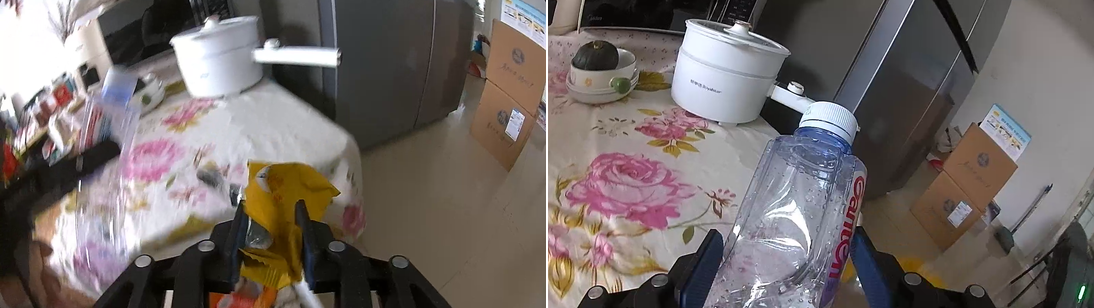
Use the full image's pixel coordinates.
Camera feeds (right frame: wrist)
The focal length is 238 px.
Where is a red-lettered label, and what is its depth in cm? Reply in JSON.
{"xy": [847, 231], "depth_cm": 10.8}
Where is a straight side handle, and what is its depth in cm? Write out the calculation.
Position in the image: (791, 98)
Endpoints: (786, 106), (797, 84)
Span in pixels = sqrt((797 - 786)**2 + (106 - 84)**2) = 25 px
Physical span ~ 5.0 cm
Distance = focal length * physical span / span in pixels = 238 * 5.0 / 25 = 47.6 cm
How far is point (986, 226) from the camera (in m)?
1.64
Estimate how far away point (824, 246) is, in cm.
10.4
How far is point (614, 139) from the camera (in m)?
0.30
